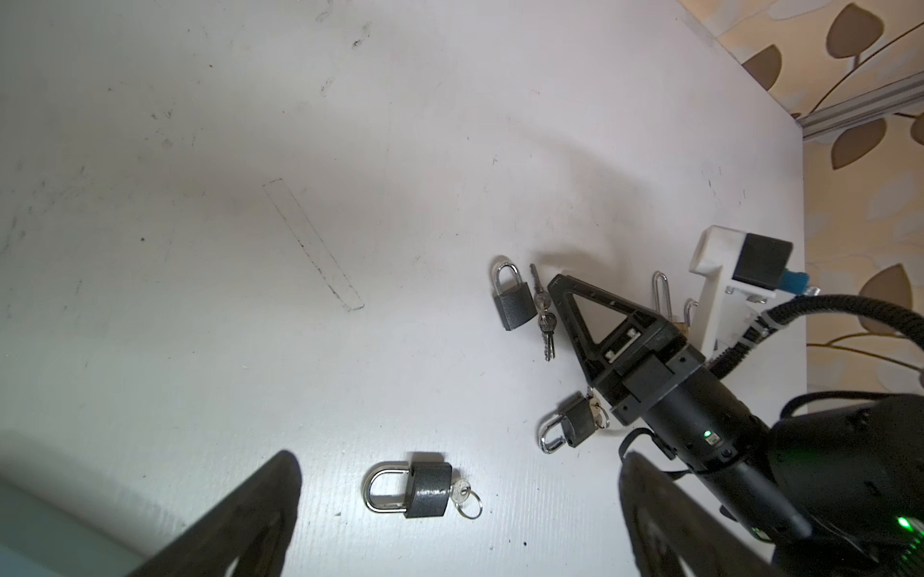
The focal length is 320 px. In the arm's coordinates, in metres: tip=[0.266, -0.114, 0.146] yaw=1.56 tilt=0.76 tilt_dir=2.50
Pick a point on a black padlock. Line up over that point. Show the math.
Black padlock: at (515, 303)
Where the gripper would land: (357, 396)
Error right in the picture: about 0.117 m
Error up in the picture: about 0.060 m
Picture right, in the arm's axes = (cos(yaw), sin(yaw)) = (cos(1.56), sin(1.56)) = (0.011, 1.000)
Picture up, in the arm's axes = (-sin(yaw), cos(yaw)) = (-1.000, 0.011)
Move = error right * picture right + error up * picture up = 0.117 * (0.011, 1.000) + 0.060 * (-1.000, 0.011) = (-0.059, 0.118) m
Goal = tip + move = (0.266, -0.114) + (-0.059, 0.118) = (0.207, 0.004) m
Length of the move = sqrt((-0.059)^2 + 0.118^2) = 0.132 m
Lined up already (within 0.02 m)? 0.132 >= 0.02, so no
